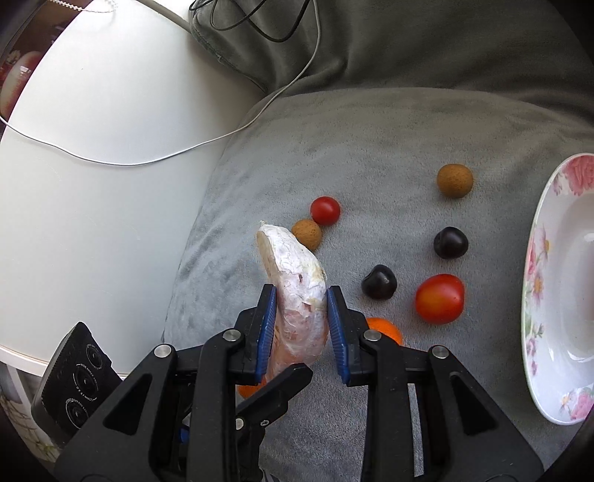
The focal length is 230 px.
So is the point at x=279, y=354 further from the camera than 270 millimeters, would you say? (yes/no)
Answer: no
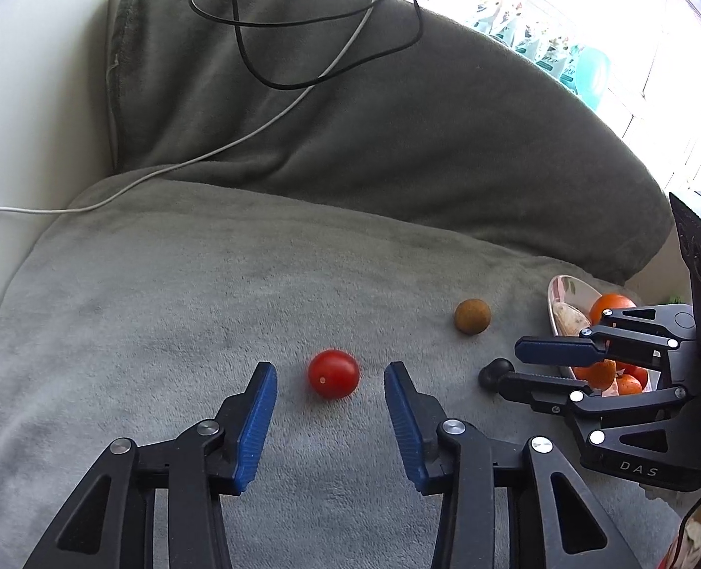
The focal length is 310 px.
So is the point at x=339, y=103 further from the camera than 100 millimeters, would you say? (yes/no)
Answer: yes
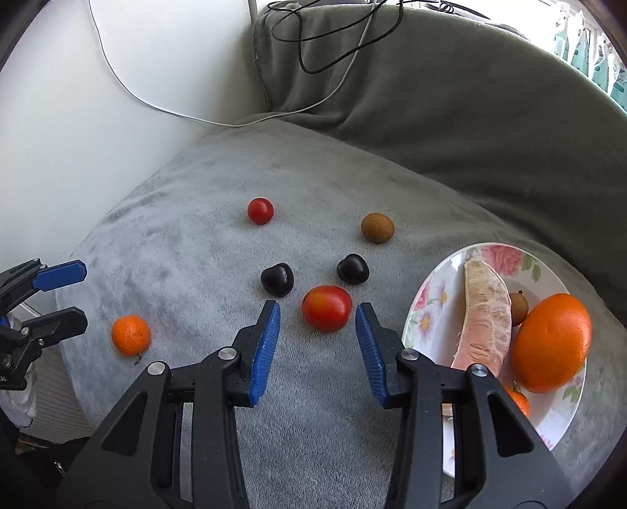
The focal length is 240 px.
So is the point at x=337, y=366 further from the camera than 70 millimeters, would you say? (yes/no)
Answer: yes
